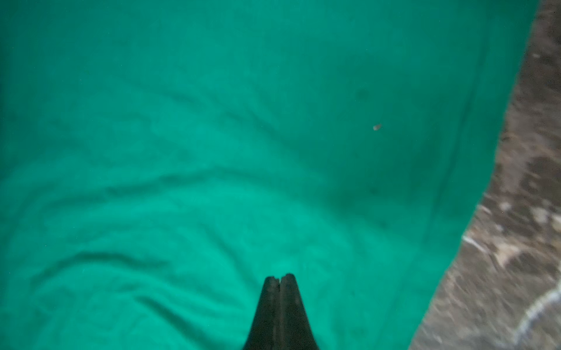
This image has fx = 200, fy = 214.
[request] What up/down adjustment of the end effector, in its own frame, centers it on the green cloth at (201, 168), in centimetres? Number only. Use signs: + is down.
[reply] -2.5
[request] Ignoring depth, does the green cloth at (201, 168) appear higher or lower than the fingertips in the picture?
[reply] higher
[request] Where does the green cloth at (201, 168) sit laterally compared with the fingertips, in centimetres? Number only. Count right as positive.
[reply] -6.0
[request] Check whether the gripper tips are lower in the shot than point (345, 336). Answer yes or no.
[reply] no
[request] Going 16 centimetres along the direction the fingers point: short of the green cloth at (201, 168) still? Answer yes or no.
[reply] no
